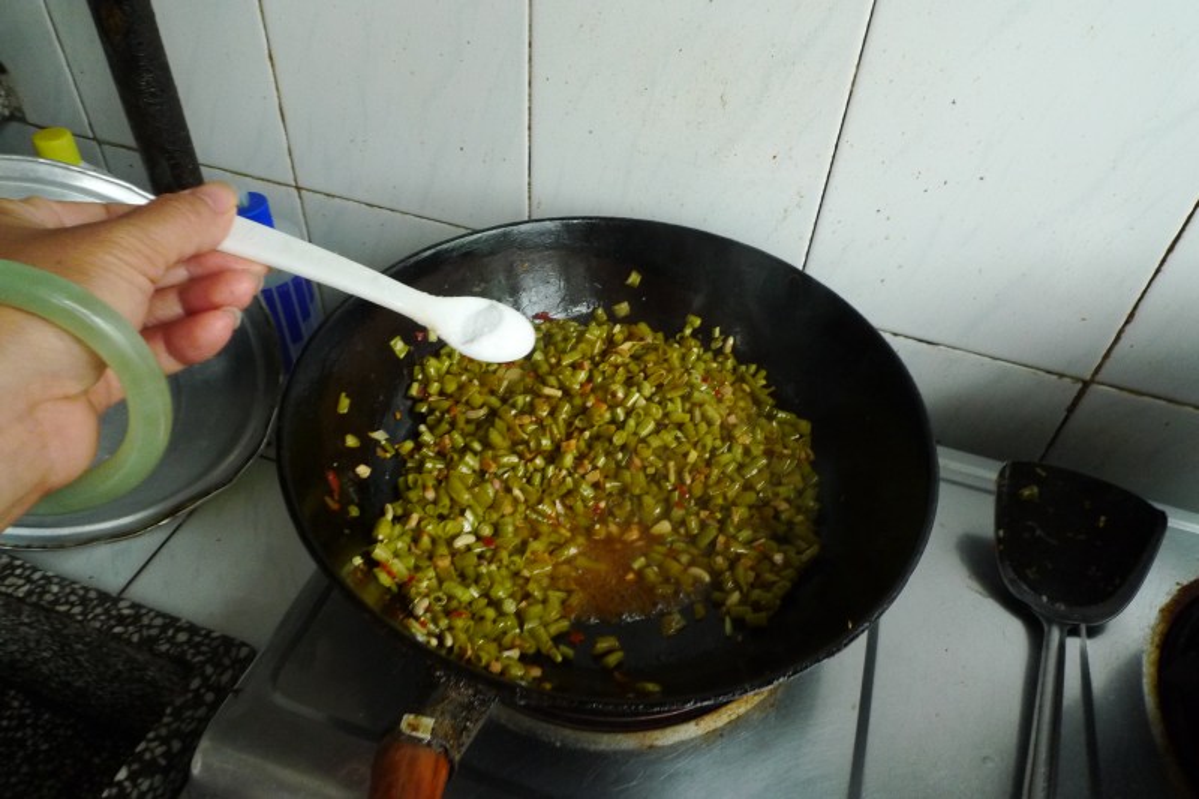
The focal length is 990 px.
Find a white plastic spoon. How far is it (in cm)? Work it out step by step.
Location: (373, 287)
Edges: (230, 233), (532, 347)
Size in pixels = √((532 − 230)² + (347 − 233)²) = 323 px
True size ≈ 14.1 cm
Distance = focal length × true size ÷ size in pixels = 990 × 14.1 ÷ 323 = 43.2 cm
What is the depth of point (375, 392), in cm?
48.1
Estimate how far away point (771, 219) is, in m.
0.482
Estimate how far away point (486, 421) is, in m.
0.492
